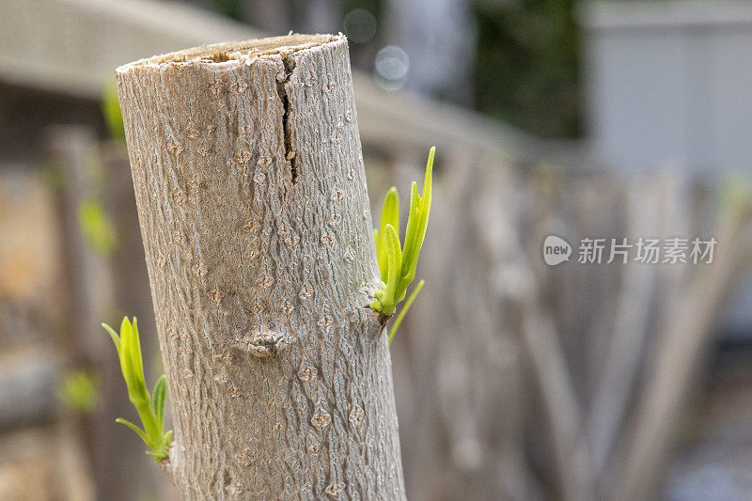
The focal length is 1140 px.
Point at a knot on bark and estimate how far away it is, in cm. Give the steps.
Pixel: (263, 343)
Edges: (235, 346), (287, 341)
Apparent size = √((287 − 235)² + (346 − 341)²) = 52 px
Actual size ≈ 1.2 cm
Distance from the camera = focal length × actual size ÷ apparent size = 1140 × 1.2 ÷ 52 = 26.3 cm
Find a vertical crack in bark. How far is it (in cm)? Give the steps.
Pixel: (286, 114)
Edges: (284, 57), (292, 181)
Apparent size = √((292 − 284)² + (181 − 57)²) = 124 px
Actual size ≈ 2.8 cm
Distance from the camera = focal length × actual size ÷ apparent size = 1140 × 2.8 ÷ 124 = 25.7 cm
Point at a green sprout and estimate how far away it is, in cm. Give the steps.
Pixel: (400, 254)
Edges: (389, 340), (430, 148)
Apparent size = √((430 − 389)² + (340 − 148)²) = 196 px
Actual size ≈ 4.5 cm
Distance from the camera = focal length × actual size ÷ apparent size = 1140 × 4.5 ÷ 196 = 26.2 cm
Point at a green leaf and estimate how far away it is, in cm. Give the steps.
Pixel: (415, 227)
Edges: (399, 301), (434, 147)
Apparent size = √((434 − 399)² + (301 − 147)²) = 158 px
Actual size ≈ 3.7 cm
Distance from the camera = focal length × actual size ÷ apparent size = 1140 × 3.7 ÷ 158 = 26.7 cm
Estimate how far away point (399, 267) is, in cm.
26.1
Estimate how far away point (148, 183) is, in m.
0.261
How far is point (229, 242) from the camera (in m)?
0.255
